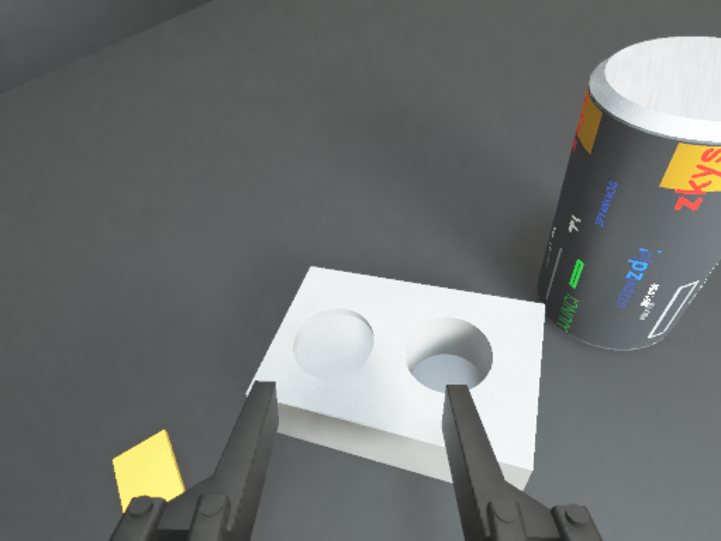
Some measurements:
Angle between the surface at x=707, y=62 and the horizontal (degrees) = 0
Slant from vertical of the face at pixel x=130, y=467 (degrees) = 90
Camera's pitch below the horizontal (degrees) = 48
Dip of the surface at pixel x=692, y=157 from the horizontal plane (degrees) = 90
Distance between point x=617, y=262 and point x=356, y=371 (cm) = 11
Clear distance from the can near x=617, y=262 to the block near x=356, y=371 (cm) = 2
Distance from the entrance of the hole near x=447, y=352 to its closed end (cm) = 3
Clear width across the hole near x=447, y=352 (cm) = 4
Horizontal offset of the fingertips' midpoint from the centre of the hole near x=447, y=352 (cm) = 5
